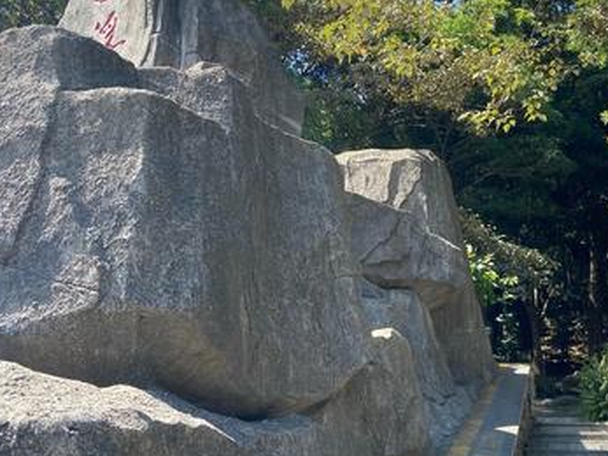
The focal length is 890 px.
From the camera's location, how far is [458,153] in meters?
17.6

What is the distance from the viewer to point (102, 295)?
3.28m

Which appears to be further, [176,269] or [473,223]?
[473,223]

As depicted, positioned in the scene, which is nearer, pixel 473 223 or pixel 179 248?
pixel 179 248

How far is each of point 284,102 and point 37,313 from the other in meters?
4.15

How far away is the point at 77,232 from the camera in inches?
136

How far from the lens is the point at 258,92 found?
22.4ft

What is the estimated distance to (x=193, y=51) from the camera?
6397mm

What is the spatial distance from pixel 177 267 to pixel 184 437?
0.73 m

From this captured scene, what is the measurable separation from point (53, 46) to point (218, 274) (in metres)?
1.30

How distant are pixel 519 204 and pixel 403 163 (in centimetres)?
895

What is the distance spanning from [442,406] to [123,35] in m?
4.25

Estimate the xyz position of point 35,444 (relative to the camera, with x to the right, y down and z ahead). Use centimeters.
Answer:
(-70, 56, 236)

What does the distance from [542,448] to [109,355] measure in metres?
6.66

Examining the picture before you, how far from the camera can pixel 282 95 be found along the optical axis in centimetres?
716

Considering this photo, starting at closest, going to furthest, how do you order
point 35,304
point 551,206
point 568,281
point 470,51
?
1. point 35,304
2. point 470,51
3. point 551,206
4. point 568,281

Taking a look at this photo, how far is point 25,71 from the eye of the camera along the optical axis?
12.6 ft

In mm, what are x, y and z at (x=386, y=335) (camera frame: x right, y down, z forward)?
(541, 704, 5939)

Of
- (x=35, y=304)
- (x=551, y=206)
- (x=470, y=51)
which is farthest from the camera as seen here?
(x=551, y=206)

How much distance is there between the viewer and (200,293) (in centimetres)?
335

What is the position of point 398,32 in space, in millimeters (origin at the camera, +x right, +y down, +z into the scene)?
(1477, -3048, 13766)

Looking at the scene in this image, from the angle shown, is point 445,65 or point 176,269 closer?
point 176,269

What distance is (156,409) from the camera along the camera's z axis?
2.90 m
